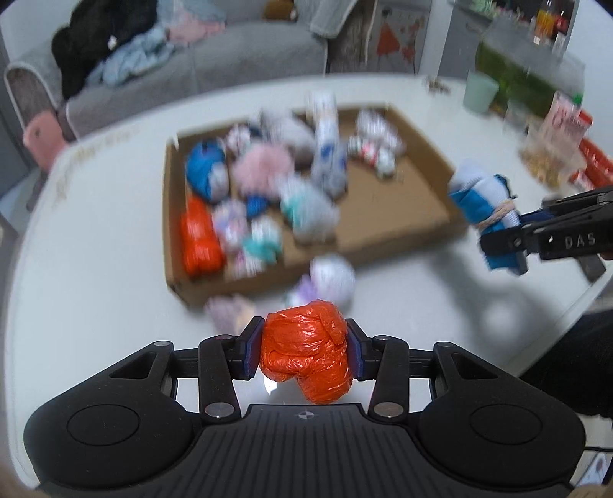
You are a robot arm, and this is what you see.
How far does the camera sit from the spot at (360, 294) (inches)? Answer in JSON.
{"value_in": 10.6}
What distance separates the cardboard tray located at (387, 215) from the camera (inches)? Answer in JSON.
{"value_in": 12.4}
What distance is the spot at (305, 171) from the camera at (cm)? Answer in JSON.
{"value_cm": 34.8}
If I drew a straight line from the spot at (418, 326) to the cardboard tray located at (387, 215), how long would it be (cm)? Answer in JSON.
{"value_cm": 13.2}
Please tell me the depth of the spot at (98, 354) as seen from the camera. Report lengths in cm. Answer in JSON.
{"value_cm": 22.5}
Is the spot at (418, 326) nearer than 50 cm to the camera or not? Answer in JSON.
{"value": true}
